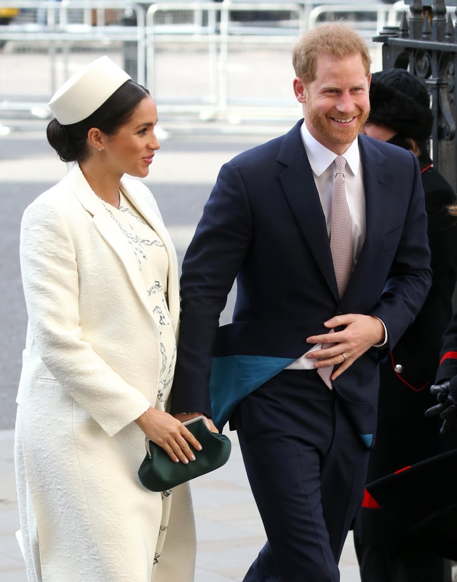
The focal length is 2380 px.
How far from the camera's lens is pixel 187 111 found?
3700 centimetres

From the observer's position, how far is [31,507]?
626 centimetres

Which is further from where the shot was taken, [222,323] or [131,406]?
[222,323]

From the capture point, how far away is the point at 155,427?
6.12 meters

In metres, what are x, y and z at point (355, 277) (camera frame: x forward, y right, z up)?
(6.61, 0.35, 0.04)

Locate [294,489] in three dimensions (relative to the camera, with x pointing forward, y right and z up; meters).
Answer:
(6.40, 0.18, -0.53)

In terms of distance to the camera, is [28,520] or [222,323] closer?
[28,520]

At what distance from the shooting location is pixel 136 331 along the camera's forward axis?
6.12 meters

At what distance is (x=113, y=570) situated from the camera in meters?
6.03

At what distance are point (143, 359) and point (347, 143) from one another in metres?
0.89

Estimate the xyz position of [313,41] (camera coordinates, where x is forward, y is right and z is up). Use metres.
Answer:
(6.44, 0.23, 0.67)

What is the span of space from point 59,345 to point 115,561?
1.92ft

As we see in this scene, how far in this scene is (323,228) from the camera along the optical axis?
6543 millimetres

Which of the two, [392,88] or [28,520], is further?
[392,88]

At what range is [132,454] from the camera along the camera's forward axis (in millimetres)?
6219

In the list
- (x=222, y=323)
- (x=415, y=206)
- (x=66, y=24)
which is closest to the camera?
(x=415, y=206)

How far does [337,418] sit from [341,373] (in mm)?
128

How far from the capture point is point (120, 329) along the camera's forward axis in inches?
240

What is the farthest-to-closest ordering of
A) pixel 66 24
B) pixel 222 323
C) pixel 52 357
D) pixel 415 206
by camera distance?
pixel 66 24 → pixel 222 323 → pixel 415 206 → pixel 52 357

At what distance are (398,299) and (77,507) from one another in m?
1.28

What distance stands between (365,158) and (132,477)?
4.06ft

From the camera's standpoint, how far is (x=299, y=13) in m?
37.1

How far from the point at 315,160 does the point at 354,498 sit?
98 cm
